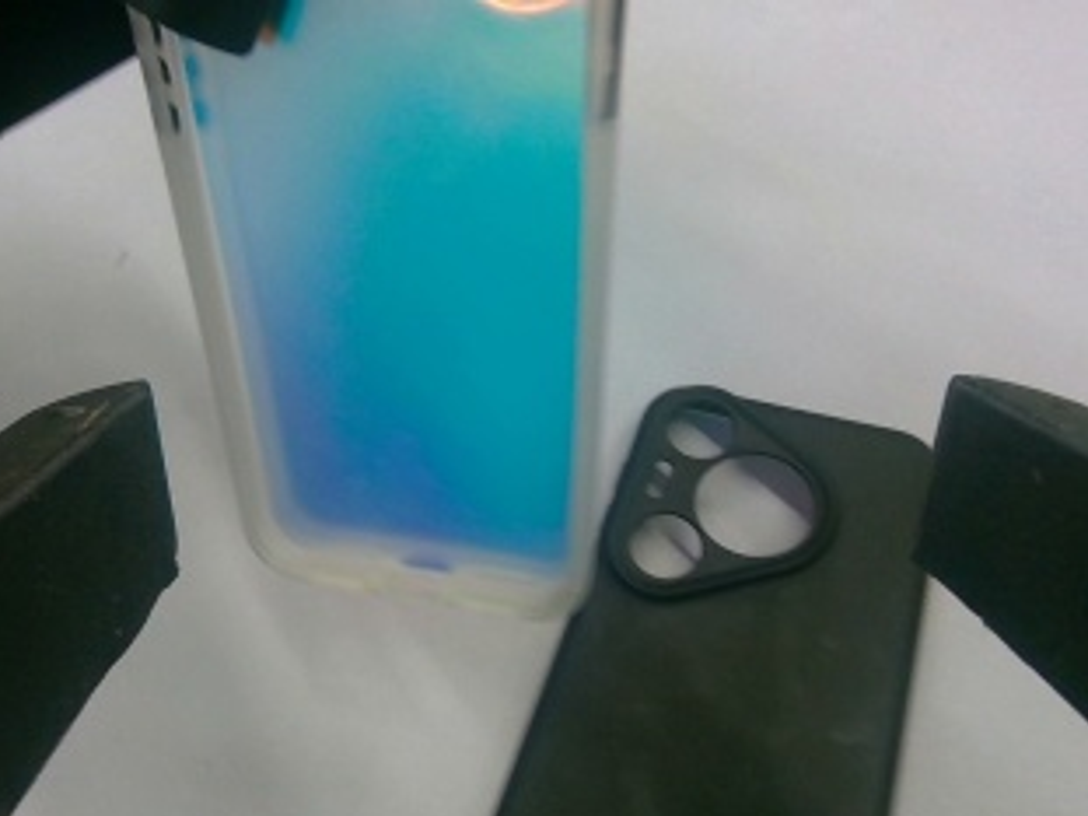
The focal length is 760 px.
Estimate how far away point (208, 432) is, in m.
0.262
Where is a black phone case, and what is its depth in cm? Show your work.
Location: (715, 730)
Opposite edges: (581, 609), (912, 664)
Size in the image = √((912 − 581)² + (664 − 609)²) = 336 px
Real size ≈ 7.4 cm
Depth = focal length × real size / size in the image = 760 × 7.4 / 336 = 16.7 cm
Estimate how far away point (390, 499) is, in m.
0.154
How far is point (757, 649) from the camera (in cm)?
17.3
